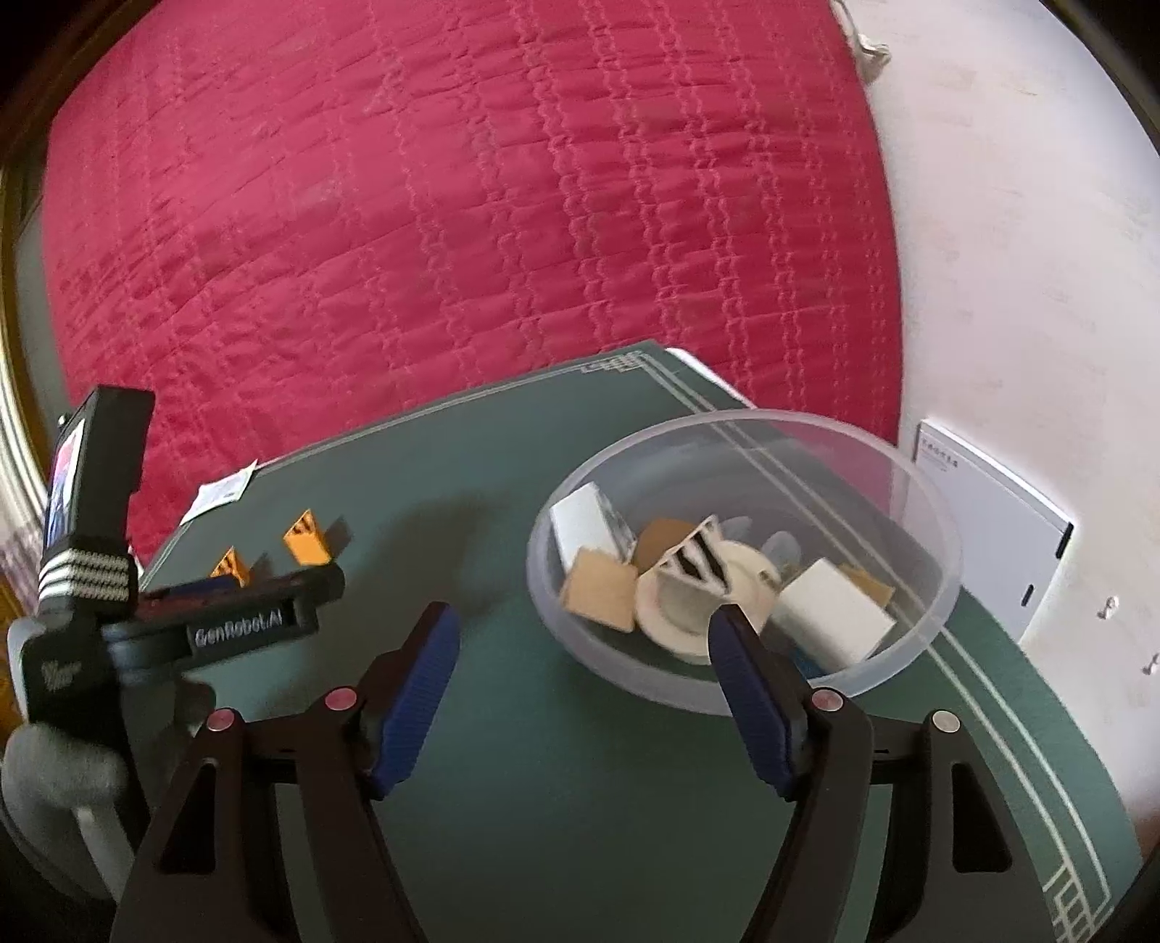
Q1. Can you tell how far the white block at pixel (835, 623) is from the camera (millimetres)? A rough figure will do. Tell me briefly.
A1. 139 millimeters or so.

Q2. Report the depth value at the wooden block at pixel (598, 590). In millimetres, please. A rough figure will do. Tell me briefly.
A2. 188 millimeters or so.

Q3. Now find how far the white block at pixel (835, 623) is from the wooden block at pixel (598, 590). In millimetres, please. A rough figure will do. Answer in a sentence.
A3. The distance is about 98 millimeters.

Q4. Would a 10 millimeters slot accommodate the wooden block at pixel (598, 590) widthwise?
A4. no

